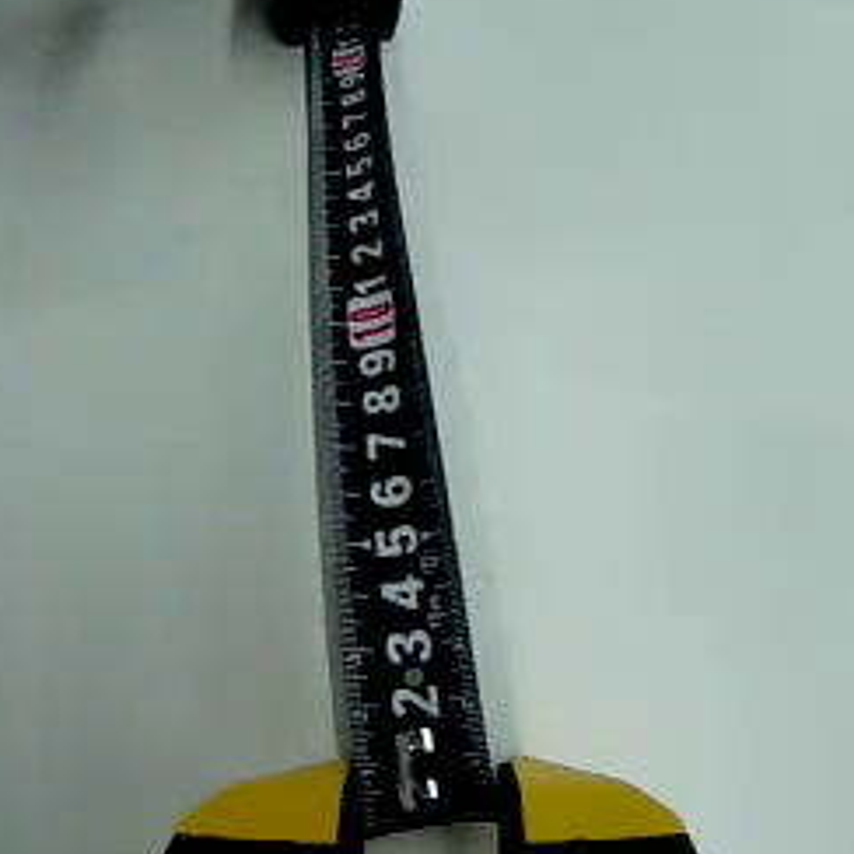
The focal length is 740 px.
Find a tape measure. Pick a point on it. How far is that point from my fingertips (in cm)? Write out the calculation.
Where the fingertips would meet: pixel (459, 754), depth ≈ 12.5 cm
Tape measure: pixel (411, 715), depth ≈ 12.0 cm
Ahead = object depth - fingertip depth = 12.0 - 12.5 = -0.5 cm
Right of the fingertips ≈ -0.8 cm
Down from the fingertips ≈ -1.1 cm
Straight-line distance = √(ahead² + right² + down²) = √((-0.5)² + (-0.8)² + (-1.1)²) = 1.4 cm
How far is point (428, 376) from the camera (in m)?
0.153
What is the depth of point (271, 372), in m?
0.164
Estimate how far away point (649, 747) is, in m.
0.129
